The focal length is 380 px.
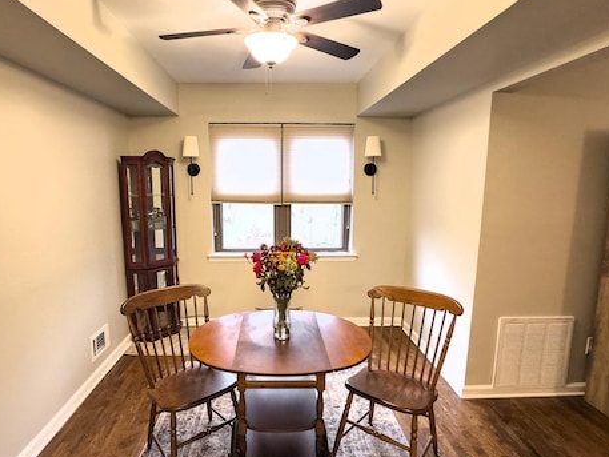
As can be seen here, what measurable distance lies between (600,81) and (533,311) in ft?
5.30

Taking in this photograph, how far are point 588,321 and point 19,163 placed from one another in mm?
3932

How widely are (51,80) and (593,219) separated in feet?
12.4

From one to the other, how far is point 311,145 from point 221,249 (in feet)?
4.92

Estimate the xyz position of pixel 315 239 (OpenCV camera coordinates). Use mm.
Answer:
(107, 127, 4314)

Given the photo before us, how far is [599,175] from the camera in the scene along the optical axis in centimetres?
276

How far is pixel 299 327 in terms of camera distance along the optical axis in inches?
90.7

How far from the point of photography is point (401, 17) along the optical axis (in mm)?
2342

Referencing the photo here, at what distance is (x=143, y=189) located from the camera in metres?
3.45

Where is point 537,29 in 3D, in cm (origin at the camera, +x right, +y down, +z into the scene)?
(99, -84, 171)

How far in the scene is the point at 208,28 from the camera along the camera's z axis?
2.46m

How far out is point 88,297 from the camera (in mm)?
2863

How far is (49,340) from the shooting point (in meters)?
2.33

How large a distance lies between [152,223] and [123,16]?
188 cm

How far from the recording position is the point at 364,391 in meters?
2.06

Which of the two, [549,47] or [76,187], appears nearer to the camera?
[549,47]

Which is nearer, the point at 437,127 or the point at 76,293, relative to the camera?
the point at 76,293

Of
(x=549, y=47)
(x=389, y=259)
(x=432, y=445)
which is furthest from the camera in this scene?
(x=389, y=259)

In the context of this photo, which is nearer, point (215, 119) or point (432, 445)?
point (432, 445)

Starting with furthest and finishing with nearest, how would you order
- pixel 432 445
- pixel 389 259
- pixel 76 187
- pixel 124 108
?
1. pixel 389 259
2. pixel 124 108
3. pixel 76 187
4. pixel 432 445

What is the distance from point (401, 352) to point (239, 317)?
185cm

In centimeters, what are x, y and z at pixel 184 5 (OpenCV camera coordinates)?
(-67, -123, 212)

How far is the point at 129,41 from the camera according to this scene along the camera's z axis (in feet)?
8.19
